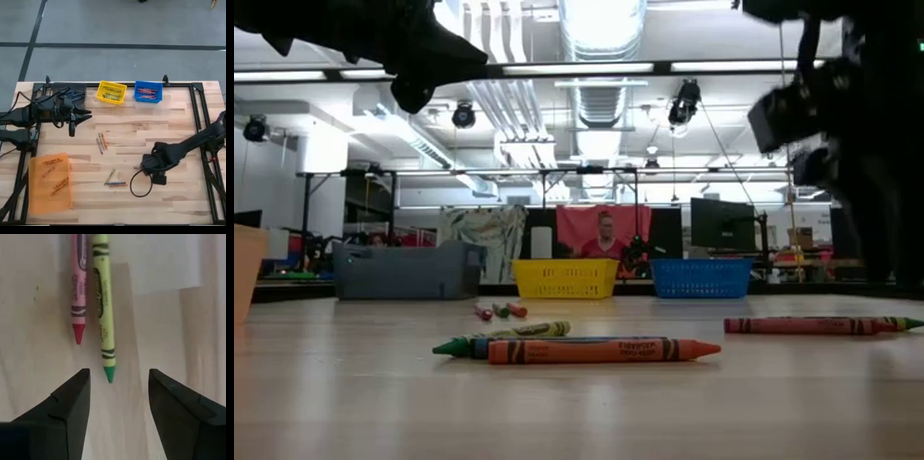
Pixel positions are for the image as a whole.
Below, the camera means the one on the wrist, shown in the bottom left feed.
The z-distance from the camera to the yellow-green crayon at (100, 303) is 0.120m.
In this image, the depth of the red crayon at (78, 290) is roughly 0.117m.
A straight line from the red crayon at (78, 290) to the yellow-green crayon at (100, 303) would be 0.015m long.
The straight-line distance between the spot at pixel (4, 304) and the spot at pixel (33, 278) is 0.024m.
The spot at pixel (134, 283) appears at a camera distance of 0.125m.
Looking through the camera, the spot at pixel (4, 304) is about 0.120m away.
The z-distance from the camera to the spot at pixel (33, 278) is 0.118m.
